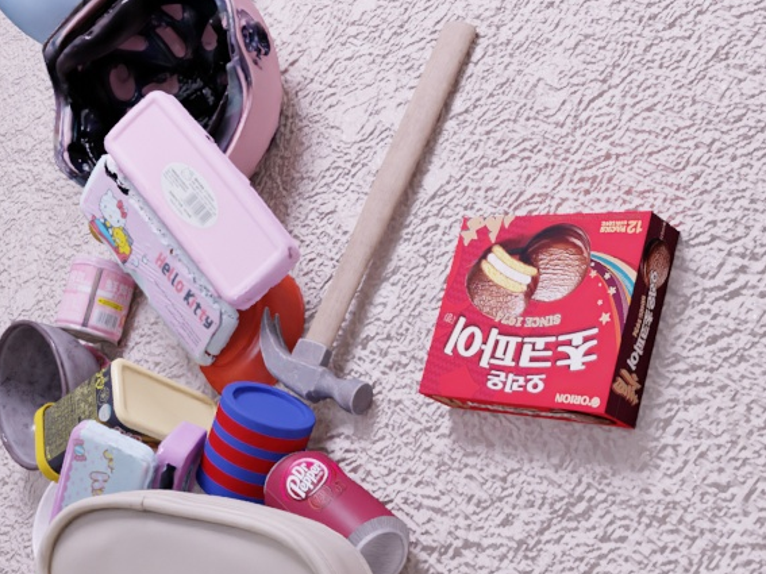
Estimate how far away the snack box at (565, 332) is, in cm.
83.3
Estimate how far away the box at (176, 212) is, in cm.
104.1
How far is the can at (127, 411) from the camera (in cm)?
105.5
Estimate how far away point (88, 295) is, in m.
1.194
